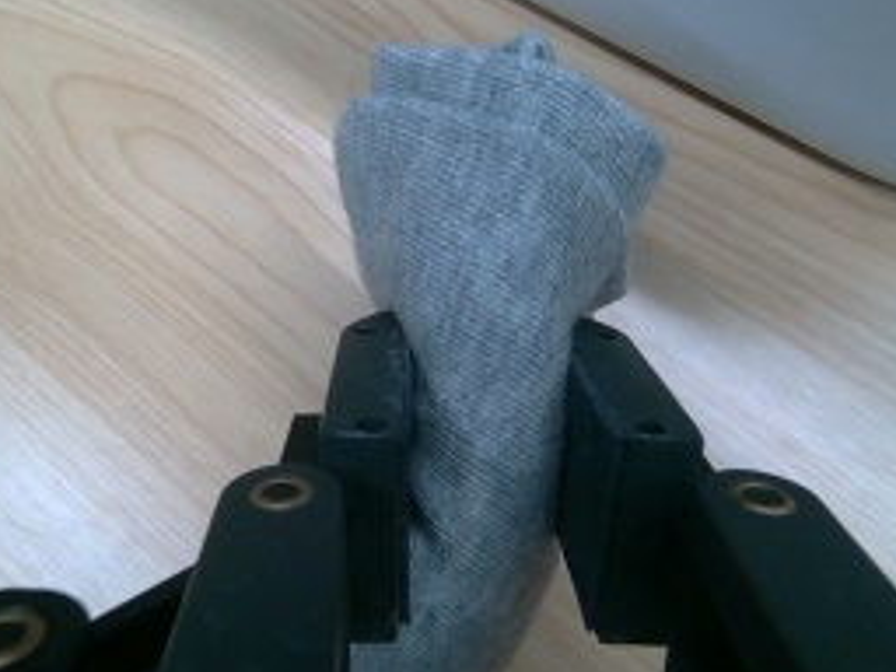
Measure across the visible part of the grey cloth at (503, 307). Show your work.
Actual size ≈ 7.2 cm
Edges: (497, 51), (512, 653)
Apparent size = √((512 - 497)² + (653 - 51)²) = 602 px
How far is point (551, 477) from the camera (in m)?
0.091
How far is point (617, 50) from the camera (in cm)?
15.9
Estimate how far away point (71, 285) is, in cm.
15.1
